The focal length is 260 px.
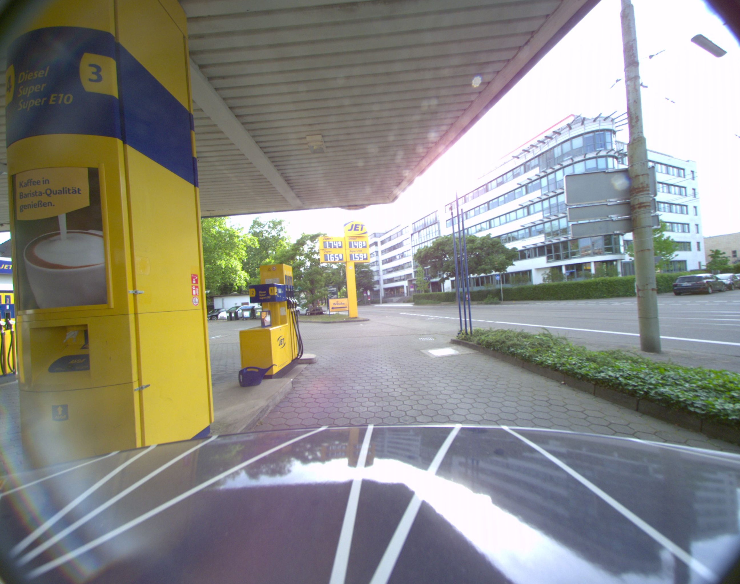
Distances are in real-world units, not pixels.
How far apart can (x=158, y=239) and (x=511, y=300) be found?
35.3 m

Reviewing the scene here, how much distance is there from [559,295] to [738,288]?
47.9 feet

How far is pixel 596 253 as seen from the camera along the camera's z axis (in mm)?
31221

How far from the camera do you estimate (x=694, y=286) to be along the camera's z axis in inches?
813

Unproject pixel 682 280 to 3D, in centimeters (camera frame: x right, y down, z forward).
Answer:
(2534, -121, 2119)

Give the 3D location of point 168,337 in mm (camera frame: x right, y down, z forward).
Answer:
(-1821, 378, 2326)

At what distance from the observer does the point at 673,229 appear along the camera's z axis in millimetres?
41879

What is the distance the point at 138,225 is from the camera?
2.12 metres

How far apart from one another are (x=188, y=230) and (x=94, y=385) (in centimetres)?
155

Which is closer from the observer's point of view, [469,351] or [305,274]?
[469,351]

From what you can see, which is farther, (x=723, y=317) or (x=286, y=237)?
(x=286, y=237)

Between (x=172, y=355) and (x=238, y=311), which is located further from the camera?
(x=238, y=311)

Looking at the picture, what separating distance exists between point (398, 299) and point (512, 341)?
5680 centimetres

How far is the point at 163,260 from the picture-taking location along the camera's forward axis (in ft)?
7.64

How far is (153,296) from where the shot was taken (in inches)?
86.2

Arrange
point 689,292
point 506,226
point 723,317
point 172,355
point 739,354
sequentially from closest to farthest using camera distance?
point 172,355, point 739,354, point 723,317, point 689,292, point 506,226

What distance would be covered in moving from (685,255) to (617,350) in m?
58.7

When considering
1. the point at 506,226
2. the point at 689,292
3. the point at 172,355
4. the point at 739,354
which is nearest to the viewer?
the point at 172,355

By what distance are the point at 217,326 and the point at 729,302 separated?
35.3 meters

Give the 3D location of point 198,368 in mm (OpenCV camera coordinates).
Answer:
(-1760, 750, 2644)

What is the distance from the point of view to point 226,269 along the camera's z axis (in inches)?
1377

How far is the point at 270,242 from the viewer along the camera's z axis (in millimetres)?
56983

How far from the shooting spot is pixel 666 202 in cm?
4109
